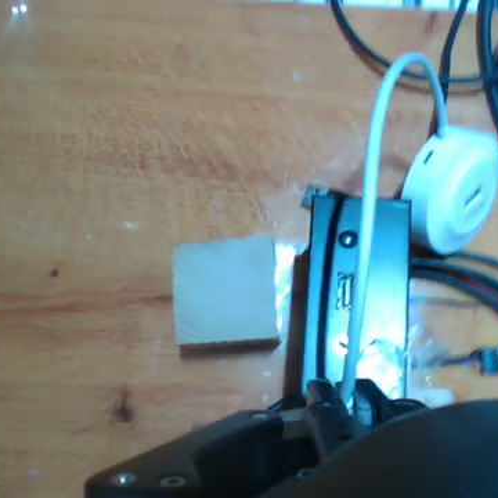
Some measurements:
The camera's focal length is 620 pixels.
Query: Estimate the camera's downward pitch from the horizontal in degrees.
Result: 75
